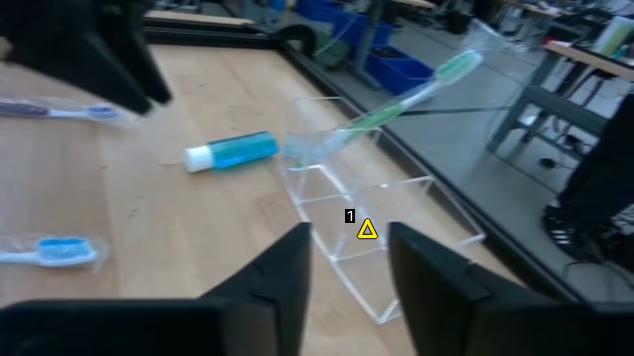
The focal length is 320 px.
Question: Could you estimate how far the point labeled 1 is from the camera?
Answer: 29.5cm

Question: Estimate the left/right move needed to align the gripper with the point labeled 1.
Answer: right 3.4cm

